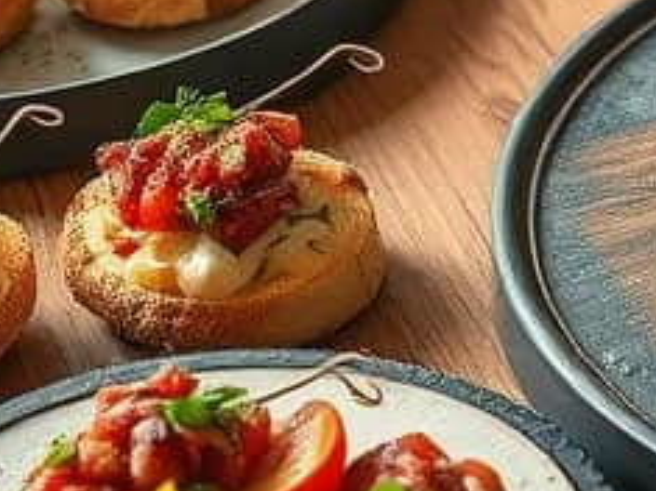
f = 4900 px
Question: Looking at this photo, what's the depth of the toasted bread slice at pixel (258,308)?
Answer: 128 cm

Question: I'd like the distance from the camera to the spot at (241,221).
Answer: 129 cm

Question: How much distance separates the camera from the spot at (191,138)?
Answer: 130 cm

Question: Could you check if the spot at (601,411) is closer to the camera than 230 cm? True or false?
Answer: true

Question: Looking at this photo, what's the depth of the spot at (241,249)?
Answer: 129 cm

